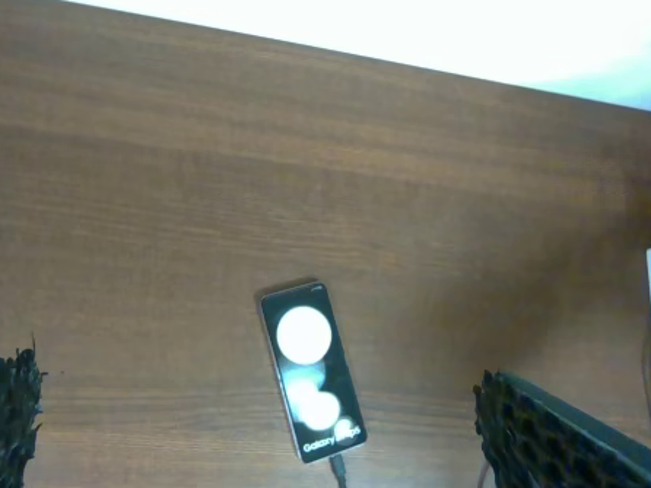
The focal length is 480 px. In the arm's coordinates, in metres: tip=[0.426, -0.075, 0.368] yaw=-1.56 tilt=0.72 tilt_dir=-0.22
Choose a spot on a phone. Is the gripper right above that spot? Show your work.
Phone: at (314, 377)
Going straight down, the gripper lands at: (187, 352)
Error right in the image ≈ 0.125 m
Error up in the image ≈ -0.022 m
Image right, in the arm's axes = (cos(yaw), sin(yaw)) = (cos(-1.56), sin(-1.56)) = (0.011, -1.000)
Image up, in the arm's axes = (-sin(yaw), cos(yaw)) = (1.000, 0.011)
Move = error right * image right + error up * image up = 0.125 * (0.011, -1.000) + (-0.022) * (1.000, 0.011) = (-0.021, -0.125) m
Goal = tip + move = (0.426, -0.075) + (-0.021, -0.125) = (0.405, -0.200) m
Length of the move = sqrt((-0.021)^2 + (-0.125)^2) = 0.127 m
Lined up (within 0.02 m)? 0.127 >= 0.02, so no
